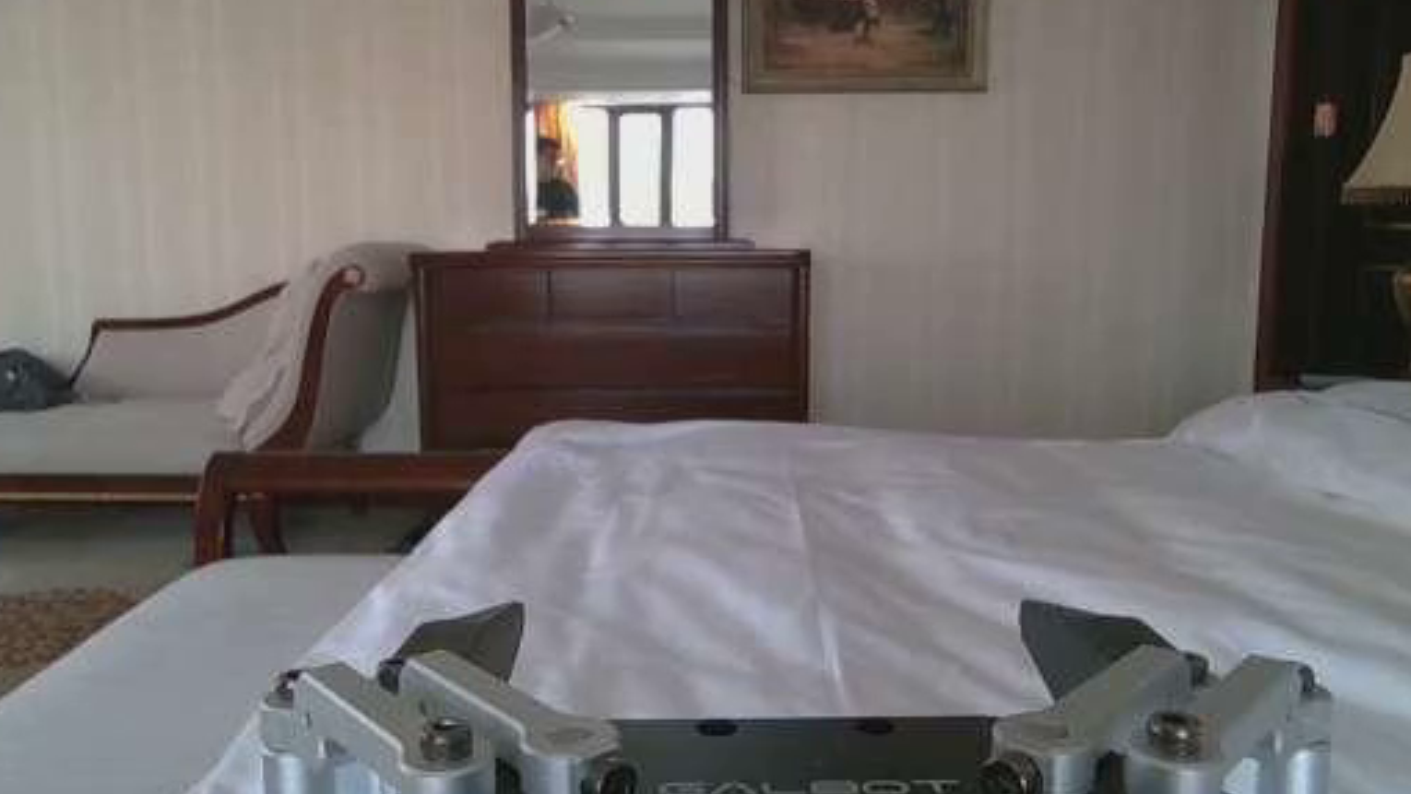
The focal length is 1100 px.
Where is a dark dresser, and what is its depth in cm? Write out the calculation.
Pixel: (612, 338)
Edge pixels: (416, 347), (808, 325)
Apparent span = √((808 - 416)² + (347 - 325)²) = 393 px
True span ≈ 113.0 cm
Depth = focal length · true span / apparent span = 1100 · 113.0 / 393 = 316.3 cm
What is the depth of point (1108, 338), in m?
3.63
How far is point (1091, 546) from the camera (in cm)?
106.0
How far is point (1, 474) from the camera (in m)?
2.92
